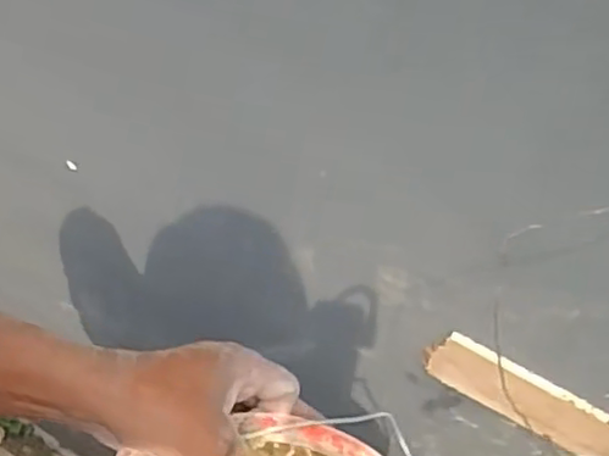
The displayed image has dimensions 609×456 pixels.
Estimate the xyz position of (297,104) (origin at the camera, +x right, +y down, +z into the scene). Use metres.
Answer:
(-0.007, -0.085, 0.547)

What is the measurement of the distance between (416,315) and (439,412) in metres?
0.144

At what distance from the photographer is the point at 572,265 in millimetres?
520

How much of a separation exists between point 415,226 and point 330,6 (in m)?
0.173

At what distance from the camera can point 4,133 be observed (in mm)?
807

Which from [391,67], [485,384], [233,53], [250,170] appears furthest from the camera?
[485,384]

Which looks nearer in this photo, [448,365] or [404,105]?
[404,105]

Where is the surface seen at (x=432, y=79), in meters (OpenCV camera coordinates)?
(0.072, -0.086, 0.478)

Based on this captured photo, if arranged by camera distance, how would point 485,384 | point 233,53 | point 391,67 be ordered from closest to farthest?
point 391,67 < point 233,53 < point 485,384

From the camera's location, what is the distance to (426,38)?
0.456 m

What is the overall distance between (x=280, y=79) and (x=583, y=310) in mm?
252

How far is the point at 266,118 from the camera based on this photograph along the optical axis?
568 mm

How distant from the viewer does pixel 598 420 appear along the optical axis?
2.073 feet

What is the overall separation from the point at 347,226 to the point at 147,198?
23.0cm

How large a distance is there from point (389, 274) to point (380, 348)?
0.136 m

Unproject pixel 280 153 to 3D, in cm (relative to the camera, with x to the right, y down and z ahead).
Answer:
(-2.0, -5.5, 58.6)

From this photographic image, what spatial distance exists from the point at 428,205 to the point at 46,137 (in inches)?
15.92

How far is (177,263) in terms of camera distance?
2.886 feet

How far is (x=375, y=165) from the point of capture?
55.1cm

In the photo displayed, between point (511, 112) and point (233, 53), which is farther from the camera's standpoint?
point (233, 53)

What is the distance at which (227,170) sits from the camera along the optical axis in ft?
2.041

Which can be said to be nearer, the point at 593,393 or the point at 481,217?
the point at 481,217

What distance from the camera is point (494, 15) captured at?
1.373ft
